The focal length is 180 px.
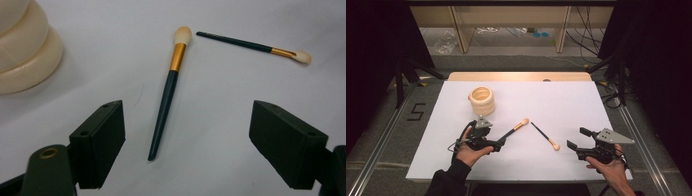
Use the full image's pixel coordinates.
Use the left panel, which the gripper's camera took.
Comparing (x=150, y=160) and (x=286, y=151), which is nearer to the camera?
(x=286, y=151)

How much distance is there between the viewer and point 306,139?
0.062 meters

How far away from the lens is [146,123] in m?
0.190

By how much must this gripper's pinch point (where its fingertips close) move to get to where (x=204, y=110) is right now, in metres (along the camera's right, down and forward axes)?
(0.026, 0.007, 0.088)

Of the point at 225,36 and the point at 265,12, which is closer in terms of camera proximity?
the point at 225,36

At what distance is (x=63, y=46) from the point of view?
0.229 m

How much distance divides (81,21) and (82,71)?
3.44 inches

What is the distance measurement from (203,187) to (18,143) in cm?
18.5

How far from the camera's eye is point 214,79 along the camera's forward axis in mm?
221

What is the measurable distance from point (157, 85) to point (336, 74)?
0.789ft

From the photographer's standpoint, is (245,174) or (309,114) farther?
(309,114)

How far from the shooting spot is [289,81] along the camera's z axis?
8.96 inches

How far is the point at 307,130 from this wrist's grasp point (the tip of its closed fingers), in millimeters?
63

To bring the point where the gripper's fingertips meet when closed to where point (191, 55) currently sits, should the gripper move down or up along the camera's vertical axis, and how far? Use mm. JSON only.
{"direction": "up", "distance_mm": 65}

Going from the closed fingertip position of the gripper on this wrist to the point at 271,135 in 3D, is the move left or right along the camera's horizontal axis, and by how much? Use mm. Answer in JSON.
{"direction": "right", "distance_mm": 35}

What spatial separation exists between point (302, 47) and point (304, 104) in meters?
0.098

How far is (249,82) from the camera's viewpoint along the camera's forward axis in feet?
0.729

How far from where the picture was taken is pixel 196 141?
0.607 feet

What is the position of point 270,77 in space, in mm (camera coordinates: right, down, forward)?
(126, -26, 228)

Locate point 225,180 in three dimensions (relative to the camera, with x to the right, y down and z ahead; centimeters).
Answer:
(5.1, 8.0, 17.0)

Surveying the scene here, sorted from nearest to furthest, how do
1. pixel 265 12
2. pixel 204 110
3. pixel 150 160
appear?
pixel 150 160, pixel 204 110, pixel 265 12

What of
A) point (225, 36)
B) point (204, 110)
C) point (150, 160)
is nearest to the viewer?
point (150, 160)

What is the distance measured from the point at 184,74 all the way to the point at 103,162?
0.165 m

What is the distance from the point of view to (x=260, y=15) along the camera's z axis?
28.1 cm

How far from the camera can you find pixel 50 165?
0.055 m

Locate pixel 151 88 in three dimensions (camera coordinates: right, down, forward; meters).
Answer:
(-0.026, -0.011, 0.210)

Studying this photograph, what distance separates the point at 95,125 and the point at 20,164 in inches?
6.08
